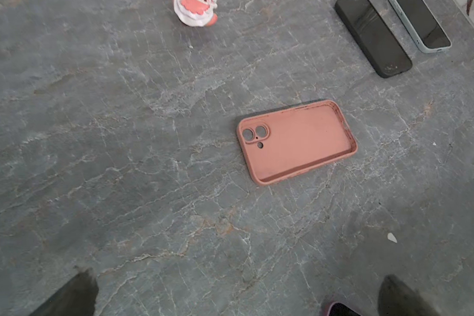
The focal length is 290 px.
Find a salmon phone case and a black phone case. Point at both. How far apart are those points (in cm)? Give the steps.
Salmon phone case: at (293, 140), depth ≈ 35.0 cm
Black phone case: at (384, 74), depth ≈ 43.7 cm
Gap in the image plane ≈ 18.0 cm
Depth gap = 43.7 - 35.0 = 8.7 cm
Total distance = √(gap in the image plane² + depth gap²) = √(18.0² + 8.7²) = 20.0 cm
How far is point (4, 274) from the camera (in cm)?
22.6
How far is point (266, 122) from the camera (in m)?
0.350
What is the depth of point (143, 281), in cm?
24.8
